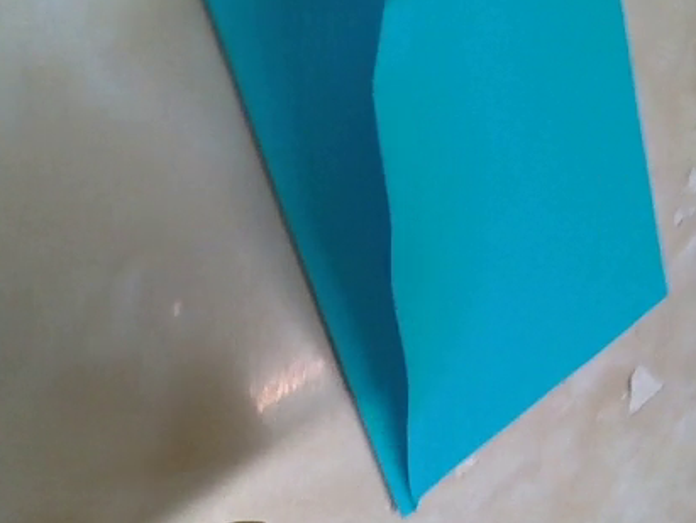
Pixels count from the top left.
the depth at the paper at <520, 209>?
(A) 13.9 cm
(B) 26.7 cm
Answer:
A
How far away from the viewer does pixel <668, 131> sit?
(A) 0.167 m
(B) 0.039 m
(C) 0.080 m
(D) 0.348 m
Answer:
A
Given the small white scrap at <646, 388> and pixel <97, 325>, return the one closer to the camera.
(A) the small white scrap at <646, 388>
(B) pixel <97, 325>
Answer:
B
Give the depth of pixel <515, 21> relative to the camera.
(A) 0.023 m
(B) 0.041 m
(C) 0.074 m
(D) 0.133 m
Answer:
D
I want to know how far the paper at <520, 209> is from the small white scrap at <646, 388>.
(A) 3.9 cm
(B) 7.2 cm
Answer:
B
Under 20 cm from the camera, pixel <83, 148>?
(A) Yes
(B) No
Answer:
A
